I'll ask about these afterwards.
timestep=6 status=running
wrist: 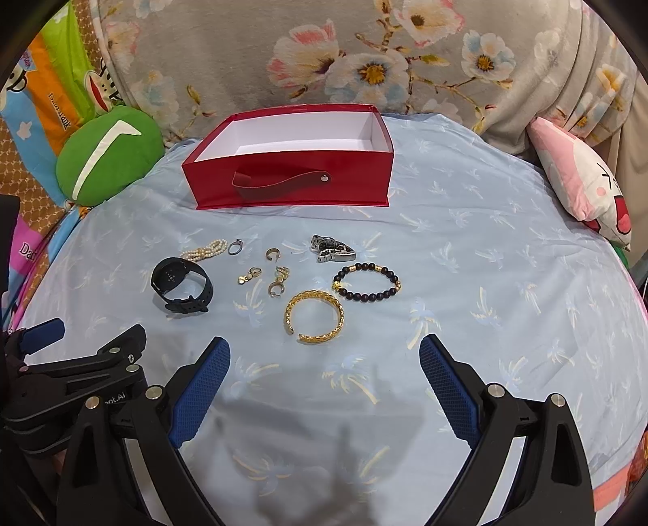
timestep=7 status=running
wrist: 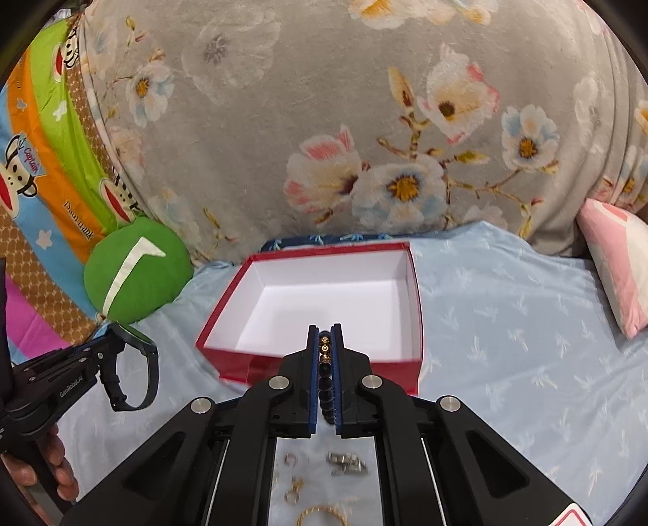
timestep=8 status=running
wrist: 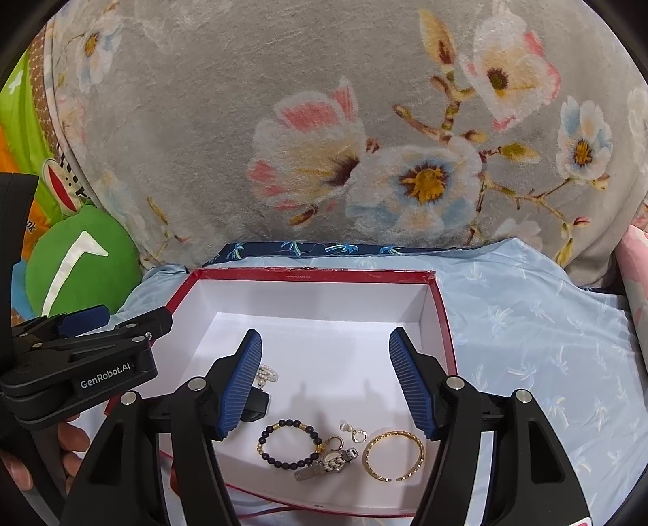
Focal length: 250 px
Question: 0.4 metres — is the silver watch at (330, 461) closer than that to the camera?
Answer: Yes

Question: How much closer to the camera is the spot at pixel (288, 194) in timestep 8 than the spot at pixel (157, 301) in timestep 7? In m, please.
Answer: 0.240

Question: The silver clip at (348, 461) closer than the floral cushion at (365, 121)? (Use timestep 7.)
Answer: Yes

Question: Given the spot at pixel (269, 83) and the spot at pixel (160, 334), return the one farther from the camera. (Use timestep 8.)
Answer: spot at pixel (269, 83)

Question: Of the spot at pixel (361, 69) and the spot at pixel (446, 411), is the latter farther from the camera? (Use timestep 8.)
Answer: No

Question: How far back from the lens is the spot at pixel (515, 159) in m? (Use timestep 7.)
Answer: 0.385

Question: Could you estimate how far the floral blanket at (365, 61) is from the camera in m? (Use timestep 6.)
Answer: 0.443

